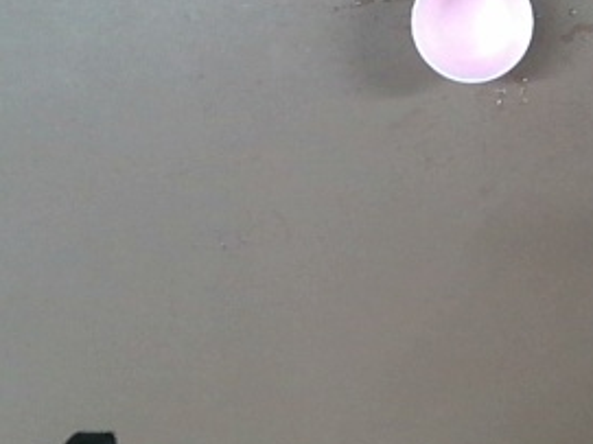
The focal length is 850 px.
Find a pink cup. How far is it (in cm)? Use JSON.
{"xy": [471, 14], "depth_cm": 57.2}
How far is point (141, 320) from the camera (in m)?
0.66
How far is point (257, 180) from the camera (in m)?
0.64
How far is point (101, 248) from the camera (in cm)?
65.0
